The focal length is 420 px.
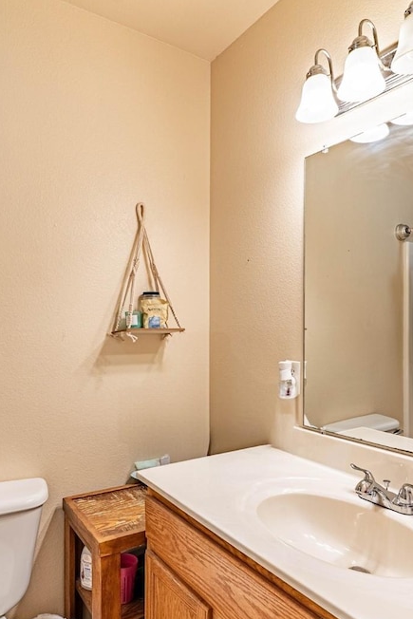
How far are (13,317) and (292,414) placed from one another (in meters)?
1.07

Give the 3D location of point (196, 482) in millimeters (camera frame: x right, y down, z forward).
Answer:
(-31, 508, 1205)

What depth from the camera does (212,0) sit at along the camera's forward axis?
1672 millimetres

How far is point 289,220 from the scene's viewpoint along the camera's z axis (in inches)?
62.5

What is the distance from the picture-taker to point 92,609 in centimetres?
131

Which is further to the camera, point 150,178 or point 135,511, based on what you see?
point 150,178

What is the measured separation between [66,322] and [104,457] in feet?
1.87

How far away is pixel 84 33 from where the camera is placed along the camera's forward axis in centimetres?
172

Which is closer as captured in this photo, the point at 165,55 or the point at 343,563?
the point at 343,563

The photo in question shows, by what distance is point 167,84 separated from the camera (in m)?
1.93

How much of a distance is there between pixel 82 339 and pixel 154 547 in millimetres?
806

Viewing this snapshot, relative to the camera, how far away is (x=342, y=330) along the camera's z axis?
4.56ft

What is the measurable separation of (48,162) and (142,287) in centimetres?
60

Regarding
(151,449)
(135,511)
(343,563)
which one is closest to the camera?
(343,563)

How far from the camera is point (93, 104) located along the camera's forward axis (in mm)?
1731

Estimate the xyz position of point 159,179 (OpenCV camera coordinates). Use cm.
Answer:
(-21, -56, 188)

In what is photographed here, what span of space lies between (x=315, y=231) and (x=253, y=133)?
1.83 ft

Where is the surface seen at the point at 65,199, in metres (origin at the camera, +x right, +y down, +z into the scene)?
(-0.55, -0.42, 1.65)

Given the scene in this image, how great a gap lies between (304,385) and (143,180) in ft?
3.56

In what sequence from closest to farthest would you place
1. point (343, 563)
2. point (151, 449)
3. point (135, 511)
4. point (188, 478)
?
point (343, 563) → point (188, 478) → point (135, 511) → point (151, 449)

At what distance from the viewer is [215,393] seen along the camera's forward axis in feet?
6.39

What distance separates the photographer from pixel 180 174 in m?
1.95

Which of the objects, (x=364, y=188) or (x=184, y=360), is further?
(x=184, y=360)
